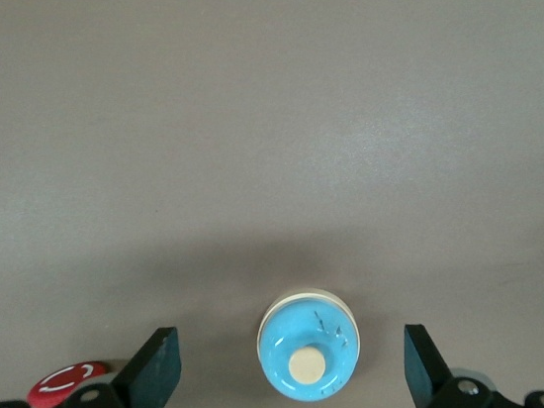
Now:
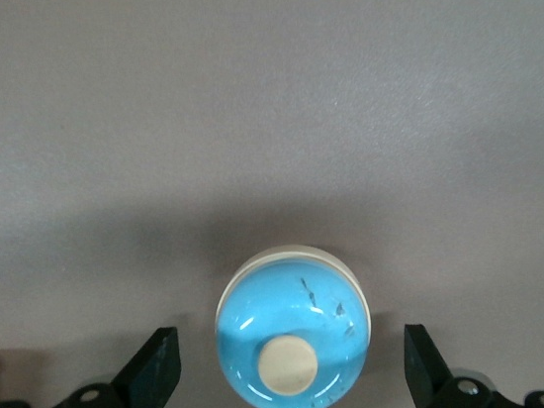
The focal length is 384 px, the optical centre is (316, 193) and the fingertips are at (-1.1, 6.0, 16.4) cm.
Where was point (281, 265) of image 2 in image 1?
[300, 303]
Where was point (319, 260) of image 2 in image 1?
[324, 298]
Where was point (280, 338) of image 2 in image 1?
[302, 348]
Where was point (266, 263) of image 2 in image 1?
[290, 301]
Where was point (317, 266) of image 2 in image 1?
[323, 303]
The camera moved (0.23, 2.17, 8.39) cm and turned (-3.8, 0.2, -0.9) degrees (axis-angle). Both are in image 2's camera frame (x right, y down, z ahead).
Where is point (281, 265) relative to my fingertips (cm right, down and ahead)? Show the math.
Match in image 1: (300, 303)
Lens distortion: small
Corrected for the turn = (300, 303) rotated by (3.8, -0.2, 0.9) degrees = (297, 276)
Parallax in x = 297 - 281 = 16 px
Pixels from centre = 297 - 316 = -19 px
Depth = (focal length * move right - pixels from centre * move ahead) / parallax = (384 * 0.23 - (-19) * 8.39) / 16 = (88.32 - (-159.41)) / 16 = 247.73 / 16 = 15.5 cm
Right of the camera = (x - centre x) * depth / focal length = (281 - 316) * 15.5 / 384 = -1.4 cm
Down from the camera = (y - centre y) * depth / focal length = (265 - 193) * 15.5 / 384 = 2.9 cm
Offset = (right, down, depth) - fingertips = (-1.4, 2.9, 15.5) - (-1.1, 6.0, 16.4) = (-0.3, -3.1, -0.9) cm
If I closed now, would that point be between the fingertips? no
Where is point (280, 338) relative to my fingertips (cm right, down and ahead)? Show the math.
Match in image 1: (302, 348)
Lens distortion: small
Corrected for the turn = (302, 348) rotated by (3.8, -0.2, 0.9) degrees = (299, 319)
Parallax in x = 299 - 280 = 19 px
Pixels from centre = 299 - 316 = -17 px
Depth = (focal length * move right - pixels from centre * move ahead) / parallax = (384 * 0.23 - (-17) * 8.39) / 19 = (88.32 - (-142.63)) / 19 = 230.95 / 19 = 12.2 cm
Right of the camera = (x - centre x) * depth / focal length = (280 - 316) * 12.2 / 384 = -1.1 cm
Down from the camera = (y - centre y) * depth / focal length = (338 - 193) * 12.2 / 384 = 4.6 cm
Offset = (right, down, depth) - fingertips = (-1.1, 4.6, 12.2) - (-1.1, 6.0, 16.4) = (0.0, -1.4, -4.2) cm
If I closed now, would that point be between the fingertips? no
